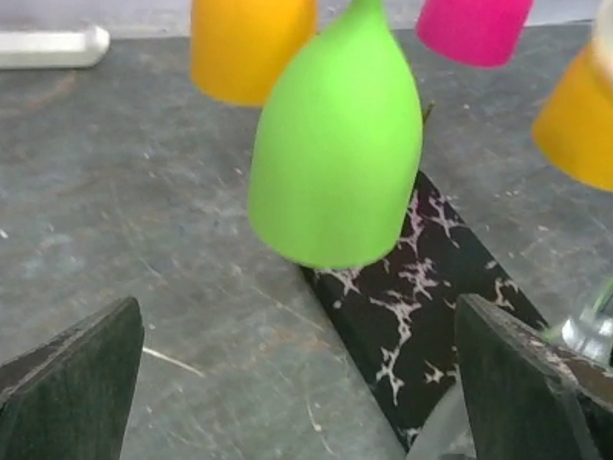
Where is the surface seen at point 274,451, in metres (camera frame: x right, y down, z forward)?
(-0.019, 0.131, 0.353)

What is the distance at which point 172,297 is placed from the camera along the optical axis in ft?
1.37

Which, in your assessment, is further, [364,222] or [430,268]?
[430,268]

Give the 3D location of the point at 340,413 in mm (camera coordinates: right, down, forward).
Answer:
(21, 115, 375)

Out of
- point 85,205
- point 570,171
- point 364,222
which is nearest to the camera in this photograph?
point 364,222

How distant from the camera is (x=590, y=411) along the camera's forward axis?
80mm

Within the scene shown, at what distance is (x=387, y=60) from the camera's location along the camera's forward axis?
0.25 meters

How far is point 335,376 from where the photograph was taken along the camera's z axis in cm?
39.3

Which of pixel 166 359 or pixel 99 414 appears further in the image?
pixel 166 359

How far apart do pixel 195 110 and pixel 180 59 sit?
0.289ft

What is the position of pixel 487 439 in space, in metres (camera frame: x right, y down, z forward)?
(0.037, 0.043, 0.122)

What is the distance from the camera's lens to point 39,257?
0.43 m

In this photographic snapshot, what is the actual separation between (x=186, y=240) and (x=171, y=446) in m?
0.16

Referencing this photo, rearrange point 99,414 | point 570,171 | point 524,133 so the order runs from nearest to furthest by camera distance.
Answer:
point 99,414
point 570,171
point 524,133

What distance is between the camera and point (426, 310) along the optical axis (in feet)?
1.37

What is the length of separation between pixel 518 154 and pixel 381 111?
385mm

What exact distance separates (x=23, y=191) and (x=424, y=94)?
40.4 centimetres

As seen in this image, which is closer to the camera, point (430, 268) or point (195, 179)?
point (430, 268)

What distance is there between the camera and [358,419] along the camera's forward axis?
1.229 feet

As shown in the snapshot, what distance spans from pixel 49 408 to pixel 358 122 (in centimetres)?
17.8

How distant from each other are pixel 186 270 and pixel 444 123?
12.40 inches

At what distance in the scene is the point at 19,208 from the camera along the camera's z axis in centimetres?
45.5

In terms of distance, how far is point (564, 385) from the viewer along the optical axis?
89 millimetres
